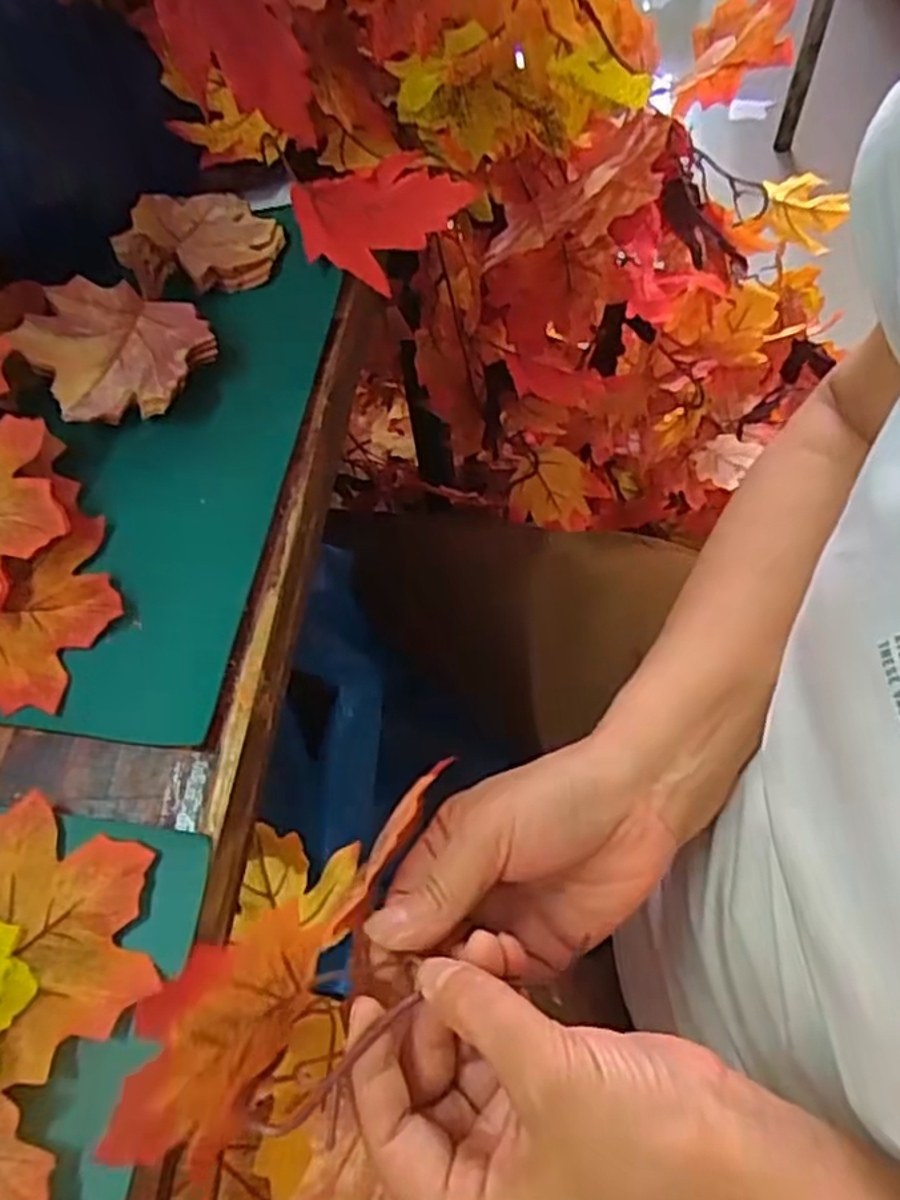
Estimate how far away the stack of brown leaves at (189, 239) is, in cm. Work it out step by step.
Endpoints: (113, 248), (286, 241)
True span: about 9.1 cm
Apparent span = sqrt((286 - 113)^2 + (248 - 241)^2) = 173 px
Focal length: about 830 px
Depth = focal length * true span / apparent span = 830 * 9.1 / 173 = 43.7 cm
